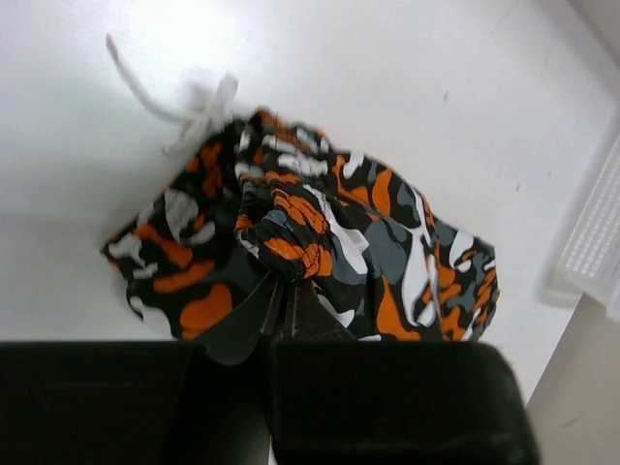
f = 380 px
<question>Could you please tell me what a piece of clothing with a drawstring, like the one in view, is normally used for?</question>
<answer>It is normally worn on the body, with the drawstring used to tighten the fit.</answer>
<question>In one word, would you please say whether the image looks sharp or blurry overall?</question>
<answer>Blurry</answer>
<question>Estimate the distance between the camera and pixel x=447, y=28. I need it in centimeters.</question>
<answer>about 36.5 cm</answer>
<question>Say whether the white drawstring at x=199, y=125 sits closer to the lens than pixel x=540, y=116 does. Answer yes or no.</question>
<answer>yes</answer>
<question>Depth-wise, pixel x=102, y=433 or pixel x=109, y=289: which comes first?</question>
<answer>pixel x=102, y=433</answer>
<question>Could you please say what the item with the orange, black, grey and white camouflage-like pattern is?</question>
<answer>It is a crumpled piece of patterned fabric that looks like a garment.</answer>
<question>What's the z-distance of pixel x=129, y=310 from the camera? I need it in centimeters.</question>
<answer>about 30.0 cm</answer>
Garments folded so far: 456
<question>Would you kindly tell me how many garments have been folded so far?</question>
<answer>So far, 456 garments have been folded.</answer>
